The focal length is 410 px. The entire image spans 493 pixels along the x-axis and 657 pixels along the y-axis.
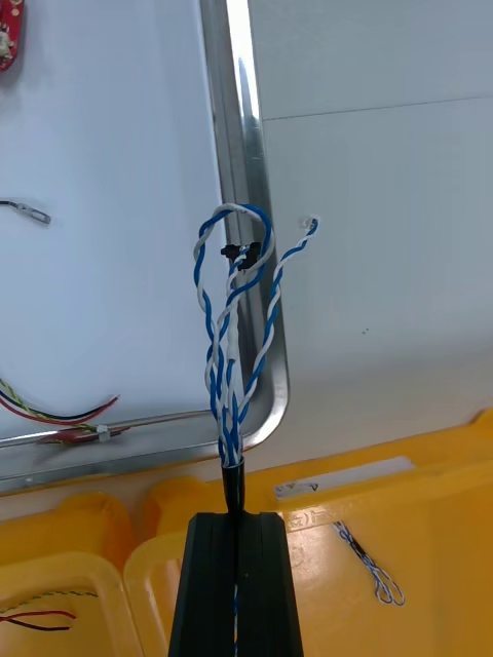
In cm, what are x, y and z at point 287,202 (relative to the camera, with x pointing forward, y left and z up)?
(25.1, -3.0, 7.8)

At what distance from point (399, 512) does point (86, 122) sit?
34.3cm

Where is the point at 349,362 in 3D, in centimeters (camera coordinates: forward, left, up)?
(28.1, -7.7, -2.4)

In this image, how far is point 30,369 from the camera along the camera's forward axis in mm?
251

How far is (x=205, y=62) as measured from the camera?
0.23 meters

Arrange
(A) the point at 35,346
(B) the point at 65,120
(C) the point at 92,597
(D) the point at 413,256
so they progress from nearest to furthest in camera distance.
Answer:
(B) the point at 65,120
(A) the point at 35,346
(D) the point at 413,256
(C) the point at 92,597

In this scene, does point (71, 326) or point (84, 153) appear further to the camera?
point (71, 326)

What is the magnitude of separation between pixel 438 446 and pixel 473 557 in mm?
126

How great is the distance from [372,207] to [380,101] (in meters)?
0.06

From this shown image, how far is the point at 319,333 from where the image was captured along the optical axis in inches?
10.76

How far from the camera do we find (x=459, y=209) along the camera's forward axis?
26.6 cm

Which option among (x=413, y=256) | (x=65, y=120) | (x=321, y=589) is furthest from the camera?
(x=321, y=589)

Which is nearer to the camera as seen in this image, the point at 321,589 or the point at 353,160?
the point at 353,160

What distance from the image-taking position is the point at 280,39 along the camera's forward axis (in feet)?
0.75

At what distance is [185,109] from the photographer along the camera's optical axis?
229mm

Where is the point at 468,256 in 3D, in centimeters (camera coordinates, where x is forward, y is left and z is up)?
(27.4, -15.7, 4.9)

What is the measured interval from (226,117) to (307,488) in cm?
22.2

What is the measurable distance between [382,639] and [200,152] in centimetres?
40.3

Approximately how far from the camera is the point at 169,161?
234mm

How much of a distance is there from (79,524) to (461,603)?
321mm

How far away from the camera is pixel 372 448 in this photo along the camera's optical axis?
29.6 cm

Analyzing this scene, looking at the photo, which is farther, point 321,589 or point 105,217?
point 321,589

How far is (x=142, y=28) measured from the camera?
0.22 meters
